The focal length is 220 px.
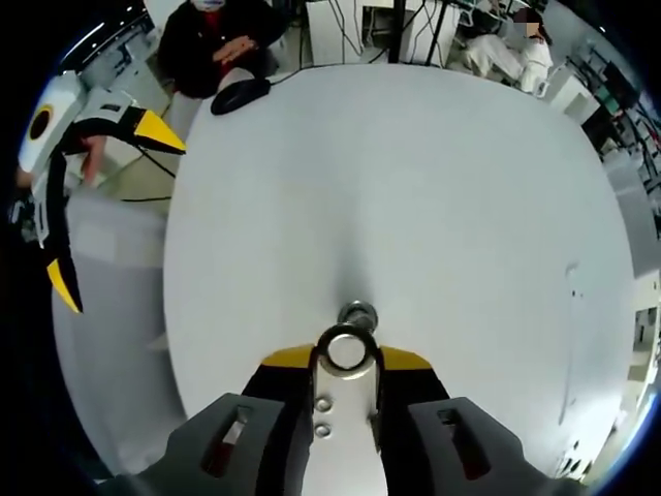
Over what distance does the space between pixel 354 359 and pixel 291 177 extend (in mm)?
204

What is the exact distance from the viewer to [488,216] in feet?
0.71

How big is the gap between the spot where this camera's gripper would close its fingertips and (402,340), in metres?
0.09

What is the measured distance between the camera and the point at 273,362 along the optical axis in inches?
3.24

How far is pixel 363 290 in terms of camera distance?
0.669 ft

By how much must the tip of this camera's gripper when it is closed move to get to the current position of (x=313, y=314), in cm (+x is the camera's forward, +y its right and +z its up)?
(7.5, -2.7, 0.4)

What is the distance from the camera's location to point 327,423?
0.567 ft

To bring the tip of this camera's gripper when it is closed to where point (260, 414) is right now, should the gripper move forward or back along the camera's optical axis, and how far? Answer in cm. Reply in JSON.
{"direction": "back", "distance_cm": 7.6}

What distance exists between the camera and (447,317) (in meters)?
0.19

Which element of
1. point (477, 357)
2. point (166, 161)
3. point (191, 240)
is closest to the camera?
point (477, 357)

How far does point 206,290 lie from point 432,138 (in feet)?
1.10

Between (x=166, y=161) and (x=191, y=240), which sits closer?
(x=191, y=240)

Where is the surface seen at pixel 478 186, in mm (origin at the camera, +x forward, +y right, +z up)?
(226, 176, 84)

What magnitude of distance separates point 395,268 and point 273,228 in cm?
13.0

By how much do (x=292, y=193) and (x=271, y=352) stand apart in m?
0.17

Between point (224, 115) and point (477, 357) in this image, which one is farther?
point (224, 115)

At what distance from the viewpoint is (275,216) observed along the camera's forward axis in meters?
0.23

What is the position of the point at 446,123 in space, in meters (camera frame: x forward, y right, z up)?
(0.252, 0.159, 0.191)

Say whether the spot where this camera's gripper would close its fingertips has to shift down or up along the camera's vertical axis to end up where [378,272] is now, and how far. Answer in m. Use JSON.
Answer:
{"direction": "up", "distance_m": 0.044}

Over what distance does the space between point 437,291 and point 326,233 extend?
4.95 inches

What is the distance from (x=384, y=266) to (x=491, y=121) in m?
0.33

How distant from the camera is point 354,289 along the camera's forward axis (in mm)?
204

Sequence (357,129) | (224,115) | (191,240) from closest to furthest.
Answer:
(191,240), (357,129), (224,115)

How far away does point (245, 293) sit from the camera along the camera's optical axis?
0.681 ft

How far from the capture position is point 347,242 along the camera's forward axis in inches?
8.48

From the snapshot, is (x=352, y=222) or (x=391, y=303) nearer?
(x=391, y=303)

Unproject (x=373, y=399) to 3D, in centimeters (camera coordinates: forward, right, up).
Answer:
(17.8, 3.4, -14.1)
